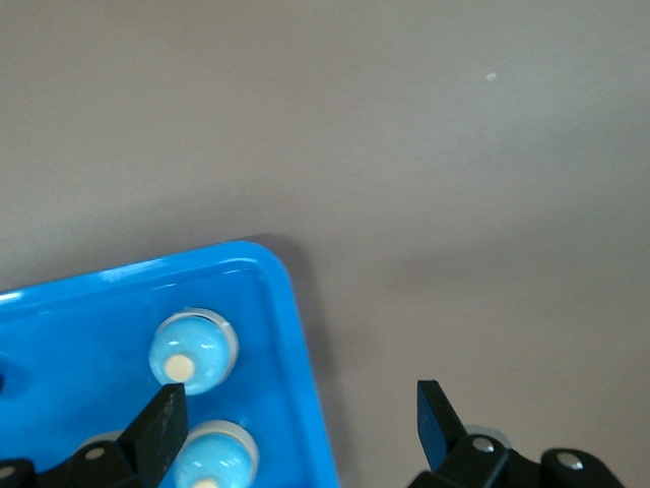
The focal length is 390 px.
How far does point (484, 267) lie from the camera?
12.34 inches

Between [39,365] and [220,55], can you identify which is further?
[39,365]

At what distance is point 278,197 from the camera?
0.31 meters

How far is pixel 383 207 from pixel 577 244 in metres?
0.16

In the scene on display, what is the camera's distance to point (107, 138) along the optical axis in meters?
0.30

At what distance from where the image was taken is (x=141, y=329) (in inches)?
12.46

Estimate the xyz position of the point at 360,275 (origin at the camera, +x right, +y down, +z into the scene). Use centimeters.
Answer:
(2.6, 2.3, 31.4)

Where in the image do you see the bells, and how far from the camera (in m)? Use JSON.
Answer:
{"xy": [190, 351], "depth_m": 0.282}

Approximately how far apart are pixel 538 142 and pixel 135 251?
1.076 ft

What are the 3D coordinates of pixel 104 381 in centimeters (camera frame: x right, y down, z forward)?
(-18.4, 11.2, 32.1)

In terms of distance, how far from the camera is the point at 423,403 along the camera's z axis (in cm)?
13.6

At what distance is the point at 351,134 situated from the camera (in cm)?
30.2

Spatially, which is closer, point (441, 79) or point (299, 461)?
point (441, 79)

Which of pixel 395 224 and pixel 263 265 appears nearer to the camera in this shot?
pixel 263 265

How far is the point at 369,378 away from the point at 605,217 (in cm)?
22.9

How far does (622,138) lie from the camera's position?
0.990ft

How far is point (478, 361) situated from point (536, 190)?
0.14 metres

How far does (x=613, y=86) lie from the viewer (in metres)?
0.30
